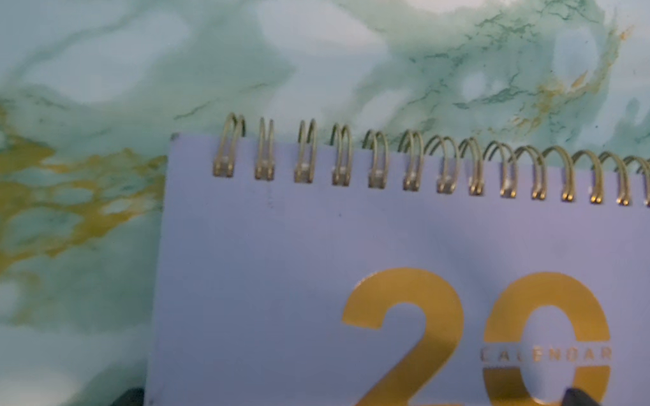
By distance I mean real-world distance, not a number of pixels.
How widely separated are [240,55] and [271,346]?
0.218 feet

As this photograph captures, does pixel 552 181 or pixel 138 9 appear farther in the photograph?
pixel 552 181

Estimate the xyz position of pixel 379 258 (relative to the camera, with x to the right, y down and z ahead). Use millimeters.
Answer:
(14, 12, 107)

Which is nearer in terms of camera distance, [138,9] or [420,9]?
[138,9]

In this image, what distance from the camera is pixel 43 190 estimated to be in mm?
93

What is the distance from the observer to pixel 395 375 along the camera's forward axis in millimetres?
106

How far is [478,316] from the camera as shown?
0.11 metres

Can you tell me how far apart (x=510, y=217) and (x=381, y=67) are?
5.4cm

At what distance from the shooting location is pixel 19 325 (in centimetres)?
9.3

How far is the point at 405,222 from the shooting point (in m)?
0.11

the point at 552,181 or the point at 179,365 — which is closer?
the point at 179,365

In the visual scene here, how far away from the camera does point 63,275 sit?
9.6 cm

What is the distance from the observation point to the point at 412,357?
0.350 feet

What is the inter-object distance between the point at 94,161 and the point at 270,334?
0.05 metres

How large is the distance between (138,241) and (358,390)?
0.199ft

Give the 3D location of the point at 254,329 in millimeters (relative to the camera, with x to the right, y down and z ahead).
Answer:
(-15, 26, 100)

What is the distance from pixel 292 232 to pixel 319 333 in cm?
2.3

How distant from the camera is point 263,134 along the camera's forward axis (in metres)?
0.11

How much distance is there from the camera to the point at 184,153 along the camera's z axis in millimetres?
97

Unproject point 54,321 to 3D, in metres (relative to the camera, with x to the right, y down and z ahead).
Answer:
(-0.057, 0.023, 0.096)

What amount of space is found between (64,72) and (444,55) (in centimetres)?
10.4
